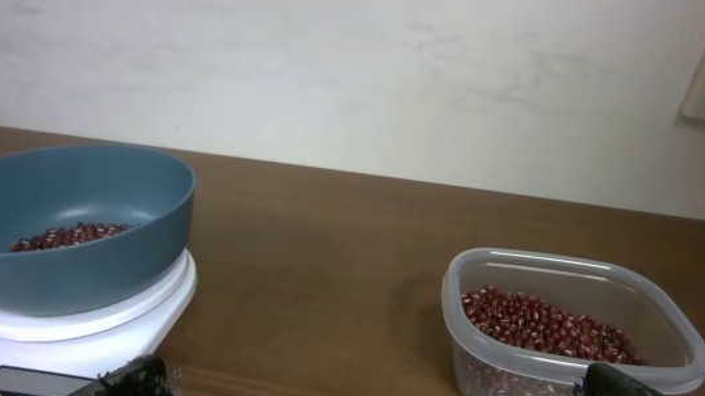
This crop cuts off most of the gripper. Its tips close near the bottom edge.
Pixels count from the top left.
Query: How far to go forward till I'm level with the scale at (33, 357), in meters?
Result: 0.134
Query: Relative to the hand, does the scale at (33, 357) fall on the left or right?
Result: left
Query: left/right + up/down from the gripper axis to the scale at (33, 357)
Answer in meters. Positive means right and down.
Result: -0.219, 0.116
